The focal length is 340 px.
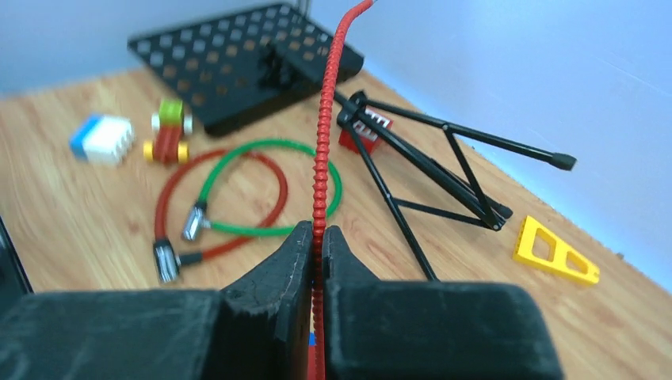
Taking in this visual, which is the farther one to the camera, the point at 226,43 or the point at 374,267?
the point at 226,43

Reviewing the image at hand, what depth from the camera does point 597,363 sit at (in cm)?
44.3

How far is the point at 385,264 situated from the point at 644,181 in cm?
43.1

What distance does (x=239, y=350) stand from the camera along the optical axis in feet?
0.153

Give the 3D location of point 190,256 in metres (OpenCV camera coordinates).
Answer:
(-0.174, 0.085, 0.416)

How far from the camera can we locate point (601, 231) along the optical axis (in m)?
0.598

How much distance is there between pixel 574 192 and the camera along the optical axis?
0.606m

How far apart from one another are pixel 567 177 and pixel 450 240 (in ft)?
0.876

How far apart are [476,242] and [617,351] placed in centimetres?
22.5

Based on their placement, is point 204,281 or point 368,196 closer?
point 204,281

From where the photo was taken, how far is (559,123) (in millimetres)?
578

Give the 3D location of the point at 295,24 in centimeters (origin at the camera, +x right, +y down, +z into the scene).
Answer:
(-8.4, -37.6, 78.0)

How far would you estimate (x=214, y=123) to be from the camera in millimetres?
545

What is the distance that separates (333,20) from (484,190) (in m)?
0.557

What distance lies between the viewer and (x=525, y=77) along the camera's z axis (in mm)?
590

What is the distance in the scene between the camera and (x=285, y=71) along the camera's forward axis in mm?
655

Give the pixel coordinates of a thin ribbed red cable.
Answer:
(326, 119)

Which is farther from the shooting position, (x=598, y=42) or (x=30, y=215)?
(x=598, y=42)
